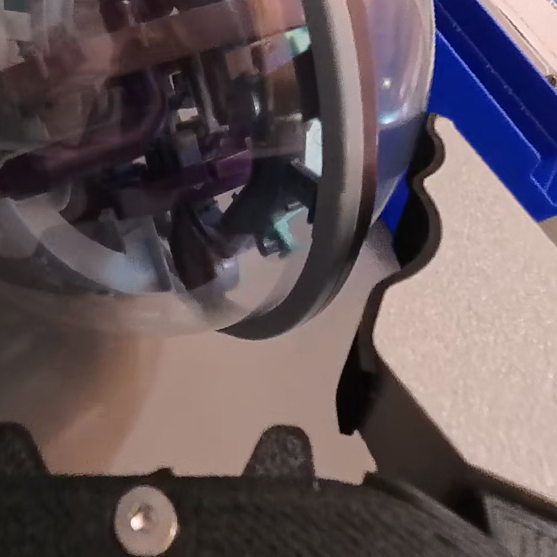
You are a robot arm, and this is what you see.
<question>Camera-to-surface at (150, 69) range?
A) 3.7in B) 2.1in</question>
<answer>A) 3.7in</answer>
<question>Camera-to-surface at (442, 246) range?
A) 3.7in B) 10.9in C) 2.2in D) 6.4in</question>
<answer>A) 3.7in</answer>
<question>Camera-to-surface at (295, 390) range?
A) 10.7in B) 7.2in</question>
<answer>A) 10.7in</answer>
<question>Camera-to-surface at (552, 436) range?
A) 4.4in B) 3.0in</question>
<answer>B) 3.0in</answer>
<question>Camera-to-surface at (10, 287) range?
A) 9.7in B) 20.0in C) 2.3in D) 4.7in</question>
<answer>D) 4.7in</answer>
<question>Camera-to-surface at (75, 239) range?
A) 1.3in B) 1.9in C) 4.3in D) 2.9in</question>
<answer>C) 4.3in</answer>
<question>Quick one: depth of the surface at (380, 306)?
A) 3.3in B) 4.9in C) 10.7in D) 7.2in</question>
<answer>A) 3.3in</answer>
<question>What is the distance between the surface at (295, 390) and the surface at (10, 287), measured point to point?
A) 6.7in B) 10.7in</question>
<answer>A) 6.7in</answer>
